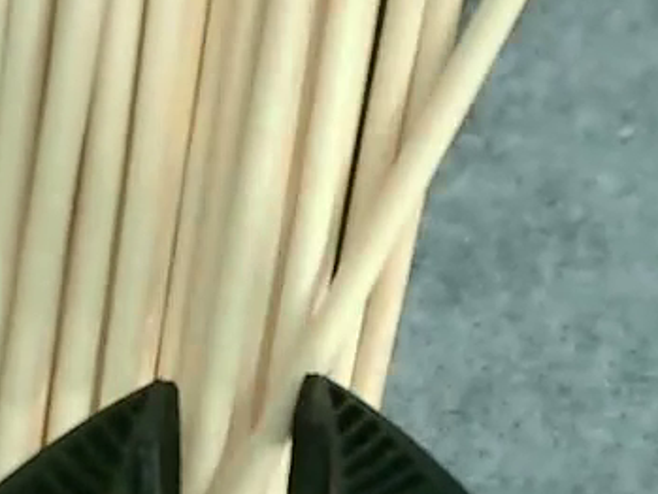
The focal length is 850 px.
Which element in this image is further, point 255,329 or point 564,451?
point 564,451

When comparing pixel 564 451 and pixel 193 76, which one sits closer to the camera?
pixel 193 76

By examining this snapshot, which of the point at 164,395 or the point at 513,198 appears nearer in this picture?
the point at 164,395

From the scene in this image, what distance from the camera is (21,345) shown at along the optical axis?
0.414ft

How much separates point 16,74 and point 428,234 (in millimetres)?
69

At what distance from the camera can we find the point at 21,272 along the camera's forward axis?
0.125 m

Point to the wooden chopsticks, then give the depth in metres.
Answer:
(91, 85), 0.124 metres

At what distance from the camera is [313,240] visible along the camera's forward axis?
125mm

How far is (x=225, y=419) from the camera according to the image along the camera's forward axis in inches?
5.00

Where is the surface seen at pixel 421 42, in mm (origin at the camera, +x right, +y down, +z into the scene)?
(14, -30, 129)

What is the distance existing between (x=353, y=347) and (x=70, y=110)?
0.187 ft

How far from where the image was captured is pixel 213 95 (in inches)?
4.91

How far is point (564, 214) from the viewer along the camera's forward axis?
0.475 ft

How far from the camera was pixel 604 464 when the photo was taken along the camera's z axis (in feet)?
0.511

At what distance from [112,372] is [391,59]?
0.208 ft

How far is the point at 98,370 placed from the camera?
13.1cm

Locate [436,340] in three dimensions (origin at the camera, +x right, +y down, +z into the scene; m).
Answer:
(0.018, 0.016, 0.144)

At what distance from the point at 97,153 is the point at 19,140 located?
0.037ft
